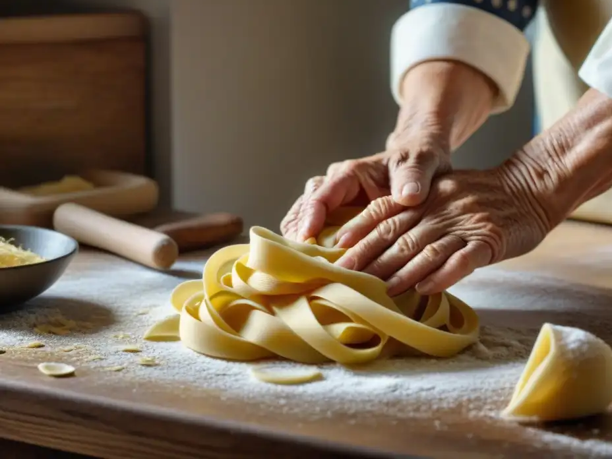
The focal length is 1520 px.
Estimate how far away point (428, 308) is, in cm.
109.6
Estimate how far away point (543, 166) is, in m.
1.192
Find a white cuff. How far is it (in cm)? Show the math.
Location: (459, 45)
Endpoints: (392, 31), (526, 60)
Size in the image = √((526 − 392)² + (60 − 31)²) = 137 px
Actual size ≈ 11.8 cm
Depth = focal length × actual size / size in the image = 1520 × 11.8 / 137 = 130.9 cm
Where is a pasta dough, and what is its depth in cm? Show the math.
Location: (308, 307)
Endpoints: (173, 293), (478, 323)
Size in the image = √((478 − 173)² + (323 − 293)²) = 306 px
Actual size ≈ 21.6 cm
Depth = focal length × actual size / size in the image = 1520 × 21.6 / 306 = 107.3 cm
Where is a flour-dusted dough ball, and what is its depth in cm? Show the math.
Location: (566, 377)
Endpoints: (502, 413), (611, 350)
Size in the image = √((611 − 502)² + (413 − 350)²) = 126 px
Actual size ≈ 7.8 cm
Depth = focal length × actual size / size in the image = 1520 × 7.8 / 126 = 94.1 cm
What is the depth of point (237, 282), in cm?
108.7
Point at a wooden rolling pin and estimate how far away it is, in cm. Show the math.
Location: (116, 236)
Endpoints: (54, 213), (177, 258)
Size in the image = √((177 − 54)² + (258 − 213)²) = 131 px
Actual size ≈ 11.0 cm
Depth = focal length × actual size / size in the image = 1520 × 11.0 / 131 = 127.6 cm
